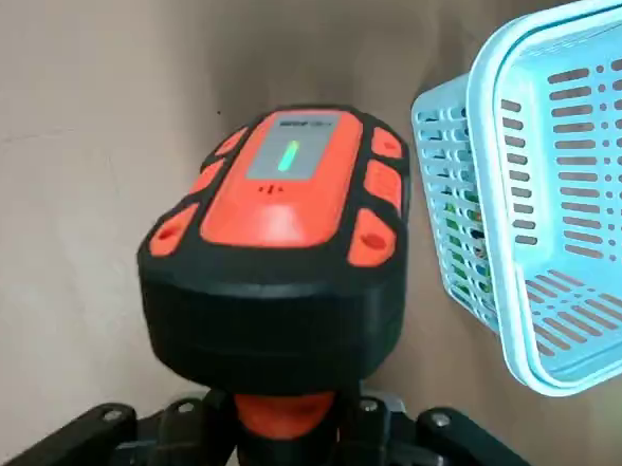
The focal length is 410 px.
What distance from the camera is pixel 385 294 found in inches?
3.20

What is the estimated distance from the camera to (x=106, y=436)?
10.1cm

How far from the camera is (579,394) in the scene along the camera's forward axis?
607 mm

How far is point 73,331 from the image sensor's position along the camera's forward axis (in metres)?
0.420

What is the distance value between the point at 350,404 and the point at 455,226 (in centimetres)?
35.4

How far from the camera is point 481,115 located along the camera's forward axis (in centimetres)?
29.2

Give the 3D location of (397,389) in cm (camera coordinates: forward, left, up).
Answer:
(52.6, -11.2, -20.3)

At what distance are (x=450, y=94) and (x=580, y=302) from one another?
0.916ft

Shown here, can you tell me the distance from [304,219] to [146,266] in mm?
35

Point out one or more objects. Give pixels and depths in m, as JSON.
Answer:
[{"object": "barcode scanner", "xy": [279, 265], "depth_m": 0.081}]

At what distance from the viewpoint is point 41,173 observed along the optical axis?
388 mm

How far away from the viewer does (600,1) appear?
0.979ft

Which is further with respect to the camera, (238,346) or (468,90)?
(468,90)

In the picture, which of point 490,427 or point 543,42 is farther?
point 490,427

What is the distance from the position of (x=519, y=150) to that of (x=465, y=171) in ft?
0.588

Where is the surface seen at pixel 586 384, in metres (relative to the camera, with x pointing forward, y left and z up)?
(0.359, -0.248, -0.136)

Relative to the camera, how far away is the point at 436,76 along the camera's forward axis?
0.460 meters
